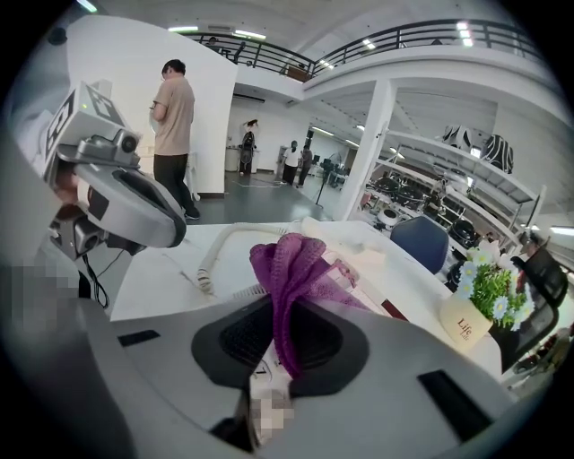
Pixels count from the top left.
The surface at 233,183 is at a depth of 308 centimeters.
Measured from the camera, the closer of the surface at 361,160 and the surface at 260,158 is the surface at 361,160.
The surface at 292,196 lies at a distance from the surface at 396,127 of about 332 centimeters.
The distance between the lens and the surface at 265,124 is 370 centimeters.
